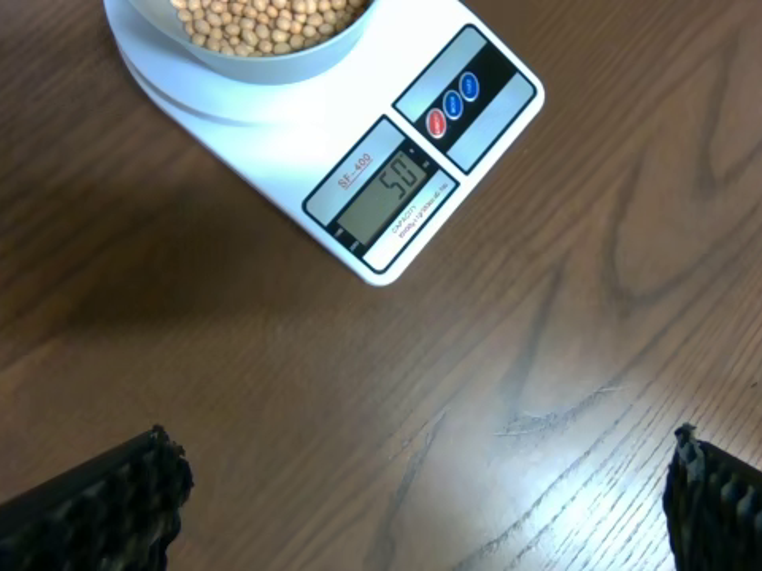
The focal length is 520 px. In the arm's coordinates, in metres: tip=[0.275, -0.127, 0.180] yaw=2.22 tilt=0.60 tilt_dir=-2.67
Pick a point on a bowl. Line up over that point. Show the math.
Bowl: at (273, 70)
Spot straight below the gripper: (386, 395)
Error right in the image ≈ -0.055 m
Error up in the image ≈ 0.144 m
Image right, in the arm's axes = (cos(yaw), sin(yaw)) = (cos(2.22), sin(2.22)) = (-0.605, 0.797)
Image up, in the arm's axes = (-sin(yaw), cos(yaw)) = (-0.797, -0.605)
Move = error right × image right + error up × image up = -0.055 × (-0.605, 0.797) + 0.144 × (-0.797, -0.605) = (-0.081, -0.131) m
New position = tip + move = (0.275, -0.127) + (-0.081, -0.131) = (0.194, -0.258) m
Distance to move = √((-0.081)² + (-0.131)²) = 0.154 m
Already lined up (within 0.02 m)? 0.154 ≥ 0.02, so no
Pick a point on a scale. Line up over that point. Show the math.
Scale: at (365, 145)
Spot straight below the gripper: (386, 395)
Error right in the image ≈ -0.015 m
Error up in the image ≈ 0.131 m
Image right, in the arm's axes = (cos(yaw), sin(yaw)) = (cos(2.22), sin(2.22)) = (-0.605, 0.797)
Image up, in the arm's axes = (-sin(yaw), cos(yaw)) = (-0.797, -0.605)
Move = error right × image right + error up × image up = -0.015 × (-0.605, 0.797) + 0.131 × (-0.797, -0.605) = (-0.095, -0.091) m
New position = tip + move = (0.275, -0.127) + (-0.095, -0.091) = (0.180, -0.218) m
Distance to move = √((-0.095)² + (-0.091)²) = 0.132 m
Already lined up (within 0.02 m)? 0.132 ≥ 0.02, so no
